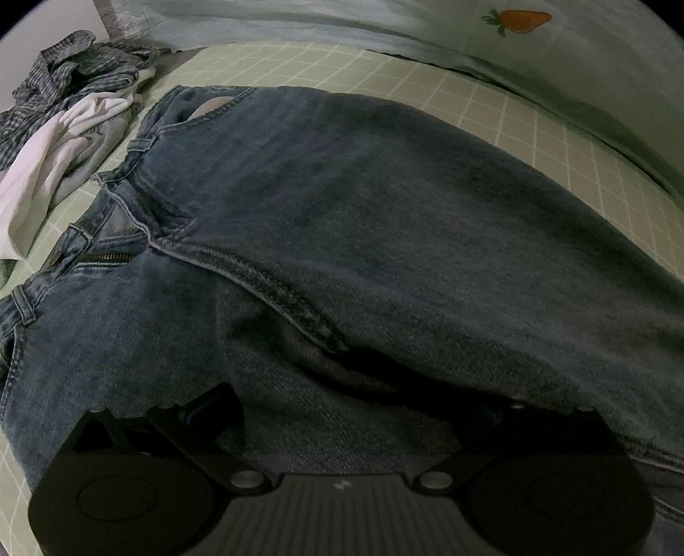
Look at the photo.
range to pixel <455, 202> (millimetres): 183
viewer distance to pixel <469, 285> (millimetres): 155
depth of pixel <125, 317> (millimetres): 155
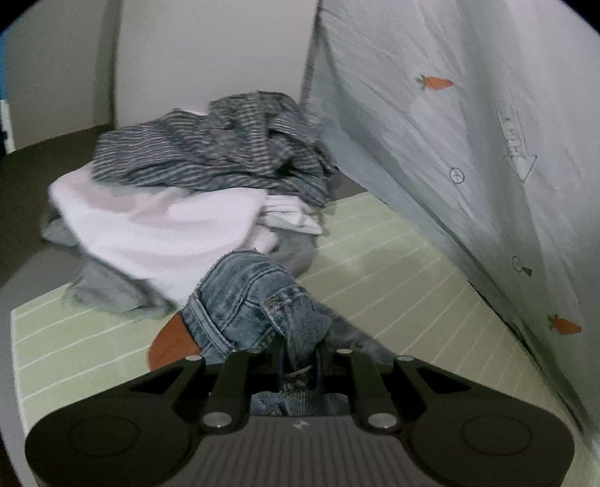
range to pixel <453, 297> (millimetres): 426
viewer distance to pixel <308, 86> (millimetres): 547
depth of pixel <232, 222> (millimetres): 330
